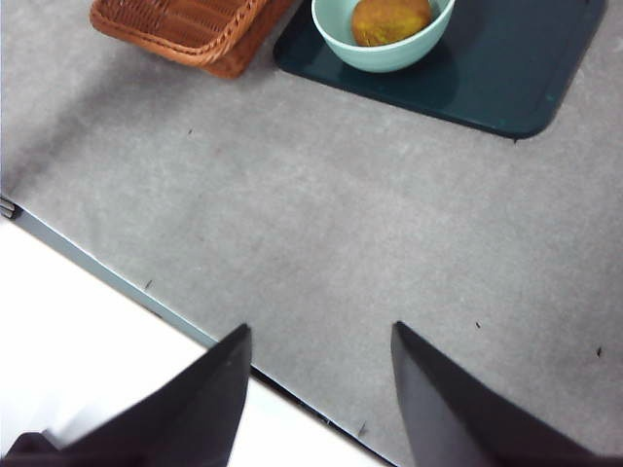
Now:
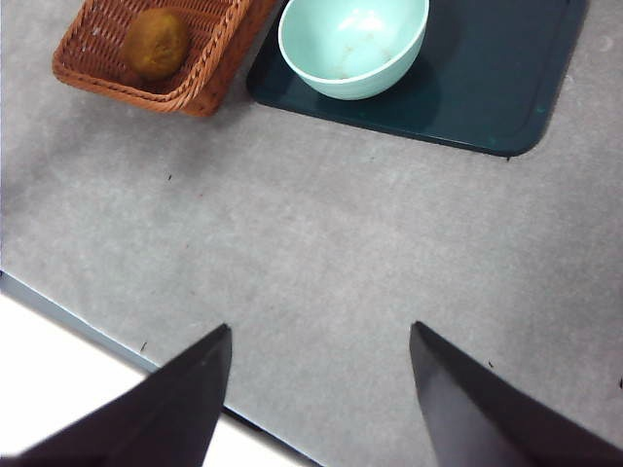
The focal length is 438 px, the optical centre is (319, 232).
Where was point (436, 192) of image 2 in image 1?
[444, 165]
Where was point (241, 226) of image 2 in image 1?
[254, 181]
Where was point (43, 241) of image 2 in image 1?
[60, 180]
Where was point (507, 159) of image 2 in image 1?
[514, 141]
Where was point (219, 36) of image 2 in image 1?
[254, 0]
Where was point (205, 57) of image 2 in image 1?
[239, 18]
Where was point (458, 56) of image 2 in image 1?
[477, 44]
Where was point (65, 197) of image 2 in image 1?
[87, 141]
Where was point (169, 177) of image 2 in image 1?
[190, 131]
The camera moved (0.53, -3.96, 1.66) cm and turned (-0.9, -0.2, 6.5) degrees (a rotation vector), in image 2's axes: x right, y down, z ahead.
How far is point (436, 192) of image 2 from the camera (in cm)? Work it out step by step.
Same point in image 1: (444, 165)
Lens distortion: small
With the camera's turn undone = (444, 165) rotated by (0.9, 0.2, -6.5) degrees = (437, 144)
Parallax in y = 144 − 192 = -48 px
Pixels from centre = 144 − 232 = -88 px
Depth = (focal length × move down − pixels from centre × move ahead) / parallax = (438 × (-3.96) − (-88) × 1.66) / (-48) = (-1734.48 − (-146.08)) / (-48) = -1588.4 / (-48) = 33.1 cm
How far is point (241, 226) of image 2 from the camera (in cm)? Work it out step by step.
Same point in image 1: (254, 181)
Lens distortion: small
With the camera's turn undone = (254, 181) rotated by (0.9, 0.2, -6.5) degrees = (250, 182)
Parallax in y = 182 − 226 = -44 px
Pixels from centre = 182 − 232 = -50 px
Depth = (focal length × move down − pixels from centre × move ahead) / parallax = (438 × (-3.96) − (-50) × 1.66) / (-44) = (-1734.48 − (-83)) / (-44) = -1651.48 / (-44) = 37.5 cm
